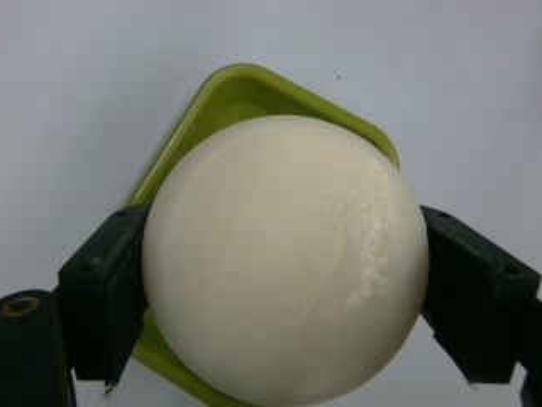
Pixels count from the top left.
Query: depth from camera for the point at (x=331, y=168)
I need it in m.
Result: The camera is 0.080 m from the point at (x=331, y=168).
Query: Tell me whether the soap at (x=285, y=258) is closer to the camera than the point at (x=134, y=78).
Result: yes
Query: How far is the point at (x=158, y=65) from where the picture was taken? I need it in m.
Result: Maybe 0.202 m.
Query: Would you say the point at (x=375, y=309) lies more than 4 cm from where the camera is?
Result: yes
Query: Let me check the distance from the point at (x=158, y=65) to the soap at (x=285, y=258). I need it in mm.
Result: 168 mm or so.
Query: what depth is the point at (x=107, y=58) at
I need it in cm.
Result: Close to 20.1 cm.
